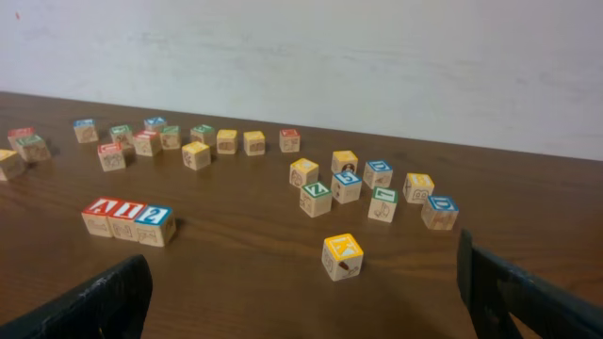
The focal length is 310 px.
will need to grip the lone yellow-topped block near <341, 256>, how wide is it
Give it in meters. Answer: Maybe 0.04 meters.
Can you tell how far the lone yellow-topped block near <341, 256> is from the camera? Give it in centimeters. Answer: I'd estimate 29 centimeters.
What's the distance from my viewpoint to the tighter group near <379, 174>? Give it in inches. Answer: The tighter group near <379, 174> sits about 17 inches away.
